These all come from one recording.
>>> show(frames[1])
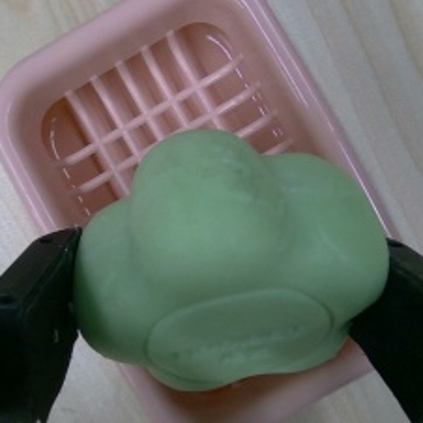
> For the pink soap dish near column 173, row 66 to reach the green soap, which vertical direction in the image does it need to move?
down
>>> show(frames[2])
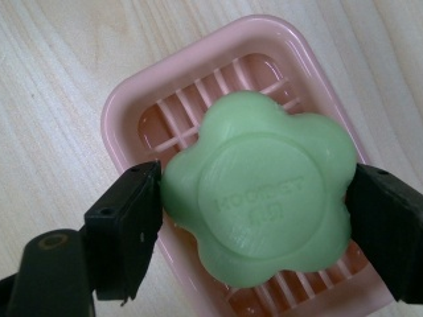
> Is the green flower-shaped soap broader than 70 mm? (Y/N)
N
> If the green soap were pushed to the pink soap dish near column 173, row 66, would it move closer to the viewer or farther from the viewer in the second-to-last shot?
farther
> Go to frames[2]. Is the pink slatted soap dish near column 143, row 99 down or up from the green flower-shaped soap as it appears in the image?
up
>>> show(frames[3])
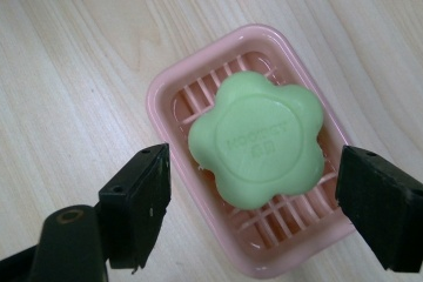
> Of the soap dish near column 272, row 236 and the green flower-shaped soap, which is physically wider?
soap dish
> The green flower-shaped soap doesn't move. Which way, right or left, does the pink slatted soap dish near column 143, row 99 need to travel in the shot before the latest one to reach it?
right
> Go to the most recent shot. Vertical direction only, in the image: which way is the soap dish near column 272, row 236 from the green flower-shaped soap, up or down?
down
